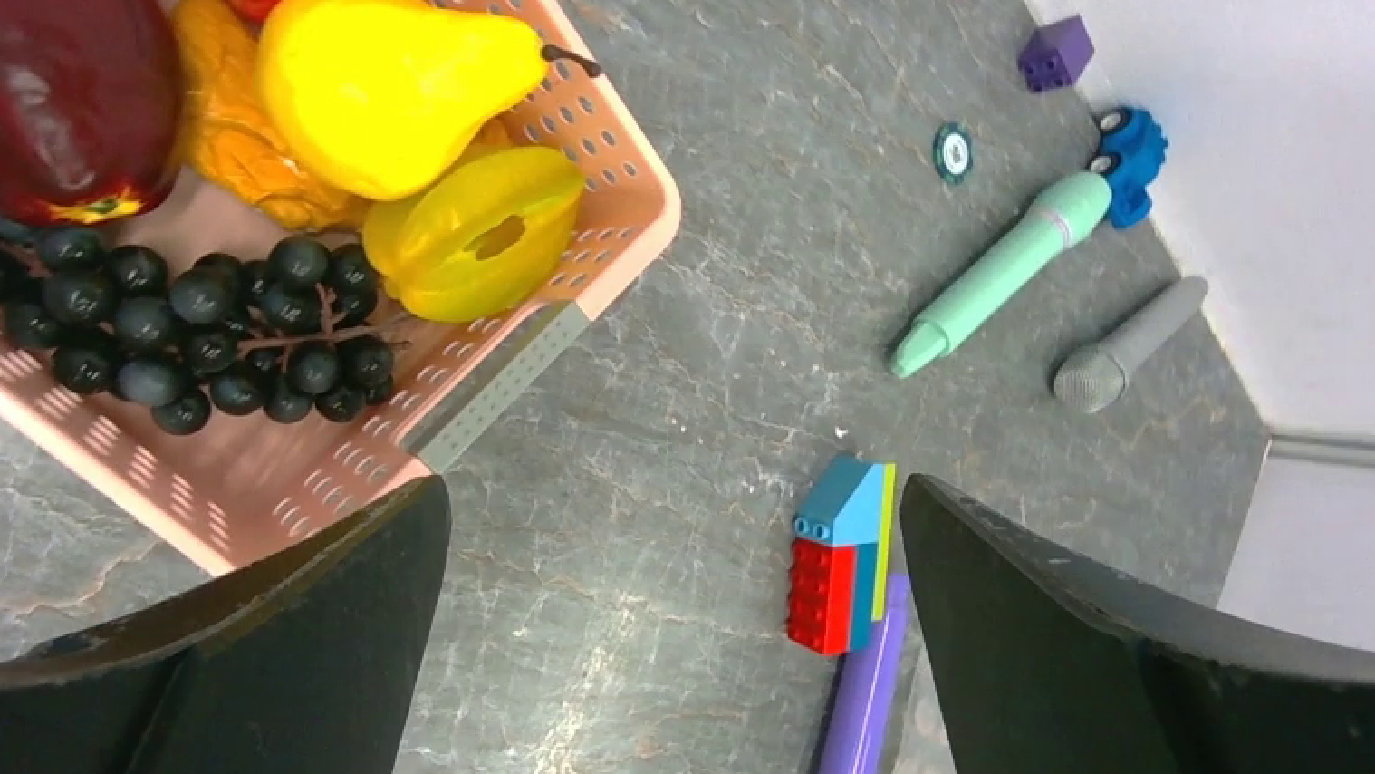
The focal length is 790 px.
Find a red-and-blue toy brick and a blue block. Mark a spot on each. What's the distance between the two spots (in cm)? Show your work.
Red-and-blue toy brick: at (823, 571), depth ≈ 44.9 cm
Blue block: at (839, 510), depth ≈ 44.8 cm
Offset across the image ≈ 3.7 cm
Depth offset = 44.9 - 44.8 = 0.1 cm
Distance = √(offset across the image² + depth offset²) = √(3.7² + 0.1²) = 3.7 cm
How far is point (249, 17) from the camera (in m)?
0.269
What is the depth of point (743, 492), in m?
0.446
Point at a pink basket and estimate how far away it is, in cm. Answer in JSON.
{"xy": [238, 490], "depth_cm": 29.6}
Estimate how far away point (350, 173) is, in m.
0.251
